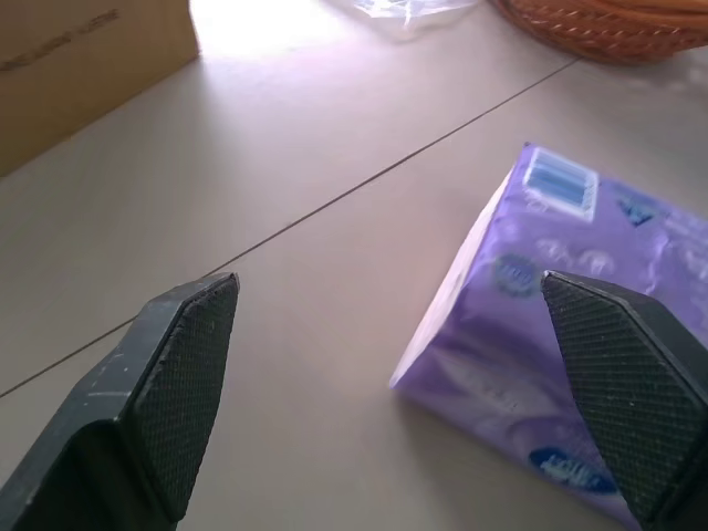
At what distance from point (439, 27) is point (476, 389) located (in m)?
0.301

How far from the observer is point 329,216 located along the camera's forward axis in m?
0.212

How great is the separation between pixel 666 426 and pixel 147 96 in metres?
0.278

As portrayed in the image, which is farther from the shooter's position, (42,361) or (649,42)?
(649,42)

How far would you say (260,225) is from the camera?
20.3 cm

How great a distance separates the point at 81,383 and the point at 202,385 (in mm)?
21

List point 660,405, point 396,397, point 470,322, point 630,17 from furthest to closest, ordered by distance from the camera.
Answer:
point 630,17, point 396,397, point 470,322, point 660,405

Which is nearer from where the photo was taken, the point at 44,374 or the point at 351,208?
the point at 44,374

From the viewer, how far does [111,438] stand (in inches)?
2.22

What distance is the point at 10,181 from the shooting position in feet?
0.669

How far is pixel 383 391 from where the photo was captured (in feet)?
0.544

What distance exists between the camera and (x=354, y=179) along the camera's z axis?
0.228 m

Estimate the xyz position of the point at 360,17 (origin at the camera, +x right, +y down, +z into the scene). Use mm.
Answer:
(4, -188, 326)

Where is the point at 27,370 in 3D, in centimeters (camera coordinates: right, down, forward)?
(-11.6, 3.7, 15.3)

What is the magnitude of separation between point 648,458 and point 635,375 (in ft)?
0.040

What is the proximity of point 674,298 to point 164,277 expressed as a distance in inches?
7.12

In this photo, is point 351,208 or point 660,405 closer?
point 660,405

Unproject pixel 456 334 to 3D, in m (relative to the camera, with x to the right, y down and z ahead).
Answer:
(0.028, 0.019, 0.119)

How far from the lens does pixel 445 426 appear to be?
16.2 centimetres

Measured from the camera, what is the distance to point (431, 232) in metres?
0.215

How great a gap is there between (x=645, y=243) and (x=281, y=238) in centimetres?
14.1

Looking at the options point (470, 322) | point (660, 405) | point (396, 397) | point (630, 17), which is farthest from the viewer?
point (630, 17)

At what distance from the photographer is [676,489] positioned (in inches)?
2.41
